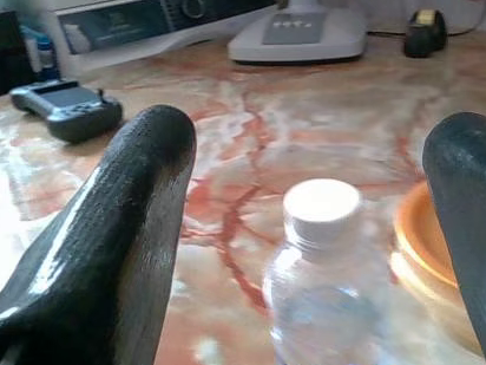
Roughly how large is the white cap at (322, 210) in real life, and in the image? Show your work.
Actual size ≈ 2.7 cm
Edge pixels: (322, 178), (322, 248)
Apparent size = 248 - 178 = 70 px
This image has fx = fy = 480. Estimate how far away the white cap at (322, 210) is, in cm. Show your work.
Depth = focal length * actual size / apparent size = 480 * 2.7 / 70 = 18.5 cm
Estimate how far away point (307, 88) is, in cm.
66.2
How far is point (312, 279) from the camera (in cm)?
17.3
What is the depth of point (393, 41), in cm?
84.1
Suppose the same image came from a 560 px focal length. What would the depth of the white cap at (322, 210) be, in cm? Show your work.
Depth = focal length * actual size / apparent size = 560 * 2.7 / 70 = 21.6 cm
